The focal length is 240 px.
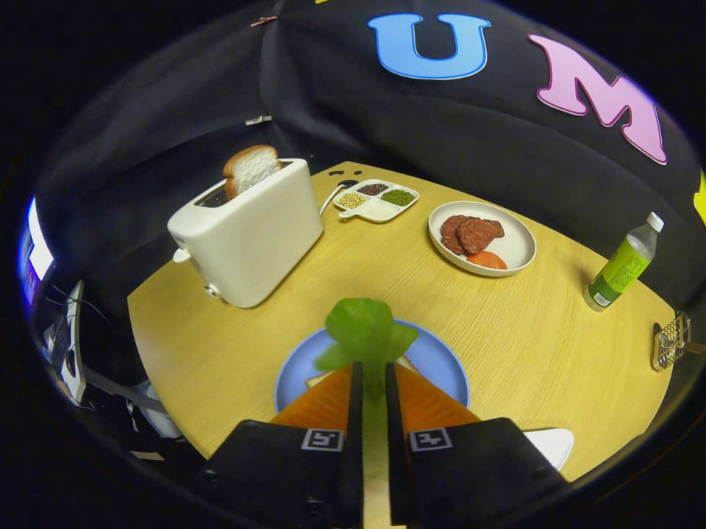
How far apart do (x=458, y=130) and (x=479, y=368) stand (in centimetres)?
57.8

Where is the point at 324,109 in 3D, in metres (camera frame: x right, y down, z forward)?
(-0.116, -0.621, 0.674)

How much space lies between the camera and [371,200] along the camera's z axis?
49.5 centimetres

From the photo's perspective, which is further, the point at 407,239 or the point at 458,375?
the point at 407,239

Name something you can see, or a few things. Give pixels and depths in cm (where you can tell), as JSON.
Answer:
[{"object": "counter", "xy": [546, 331], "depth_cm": 24.7}, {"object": "leafy greens", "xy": [365, 332]}, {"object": "blue plate", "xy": [440, 360], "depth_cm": 23.2}]

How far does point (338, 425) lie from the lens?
0.075m

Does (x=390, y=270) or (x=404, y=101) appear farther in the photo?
(x=404, y=101)

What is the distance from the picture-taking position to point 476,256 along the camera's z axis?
0.360 m

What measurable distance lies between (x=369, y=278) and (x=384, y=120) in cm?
55.1

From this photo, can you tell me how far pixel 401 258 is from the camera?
38.6 cm

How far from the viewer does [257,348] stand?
0.289m

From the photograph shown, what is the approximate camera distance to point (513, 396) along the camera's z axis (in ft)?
0.627

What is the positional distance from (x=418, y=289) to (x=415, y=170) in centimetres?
47.2

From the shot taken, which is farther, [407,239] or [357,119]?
[357,119]

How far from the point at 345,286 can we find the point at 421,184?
1.306 feet

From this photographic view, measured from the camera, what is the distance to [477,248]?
14.17 inches

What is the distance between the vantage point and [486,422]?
5.9 cm

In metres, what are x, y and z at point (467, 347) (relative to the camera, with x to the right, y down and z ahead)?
(0.139, 0.118, 0.256)
